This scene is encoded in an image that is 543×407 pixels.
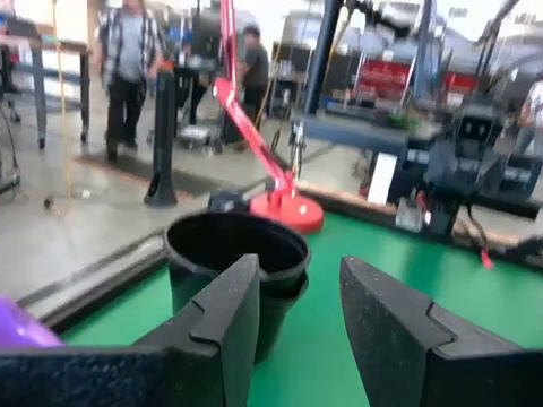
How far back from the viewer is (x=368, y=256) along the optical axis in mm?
624

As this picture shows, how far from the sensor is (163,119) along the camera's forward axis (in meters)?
2.619

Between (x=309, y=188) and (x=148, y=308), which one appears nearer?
(x=148, y=308)

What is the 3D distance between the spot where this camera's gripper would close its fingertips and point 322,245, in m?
0.531

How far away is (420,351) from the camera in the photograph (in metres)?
0.062

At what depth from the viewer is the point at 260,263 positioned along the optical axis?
43.2cm

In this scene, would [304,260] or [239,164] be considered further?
[239,164]

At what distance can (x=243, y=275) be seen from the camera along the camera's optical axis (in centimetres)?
8.9

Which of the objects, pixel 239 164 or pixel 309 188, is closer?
pixel 309 188

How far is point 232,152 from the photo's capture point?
474.9 centimetres

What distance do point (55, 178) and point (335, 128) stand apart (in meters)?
2.716

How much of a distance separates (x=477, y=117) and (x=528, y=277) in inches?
12.35

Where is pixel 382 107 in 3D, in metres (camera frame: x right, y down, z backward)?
(0.421, -0.361, -1.392)

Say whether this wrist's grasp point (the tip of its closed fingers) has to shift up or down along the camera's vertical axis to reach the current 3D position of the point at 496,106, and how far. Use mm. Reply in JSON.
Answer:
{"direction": "up", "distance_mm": 173}

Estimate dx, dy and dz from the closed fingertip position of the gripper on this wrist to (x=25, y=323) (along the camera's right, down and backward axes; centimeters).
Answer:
(-13.5, 4.2, -7.5)

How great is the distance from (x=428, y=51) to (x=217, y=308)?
1.135 m

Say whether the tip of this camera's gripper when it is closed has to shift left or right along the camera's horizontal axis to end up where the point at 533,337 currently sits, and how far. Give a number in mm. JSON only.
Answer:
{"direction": "right", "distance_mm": 327}

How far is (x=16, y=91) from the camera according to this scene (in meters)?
3.674

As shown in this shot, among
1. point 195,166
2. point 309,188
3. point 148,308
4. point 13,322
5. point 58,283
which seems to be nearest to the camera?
point 13,322

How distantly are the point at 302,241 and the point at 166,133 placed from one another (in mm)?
2475

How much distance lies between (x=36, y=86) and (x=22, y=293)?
2613 millimetres

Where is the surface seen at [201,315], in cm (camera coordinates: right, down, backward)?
(-1.3, 2.1, -6.8)

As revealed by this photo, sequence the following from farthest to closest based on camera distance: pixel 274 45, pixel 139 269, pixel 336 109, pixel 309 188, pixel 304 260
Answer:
1. pixel 274 45
2. pixel 336 109
3. pixel 309 188
4. pixel 139 269
5. pixel 304 260

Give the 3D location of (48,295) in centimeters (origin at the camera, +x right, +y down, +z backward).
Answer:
(-103.2, 42.6, -166.4)

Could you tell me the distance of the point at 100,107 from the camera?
4970mm

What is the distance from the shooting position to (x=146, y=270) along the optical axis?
0.472 m

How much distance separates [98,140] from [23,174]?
50.50 inches
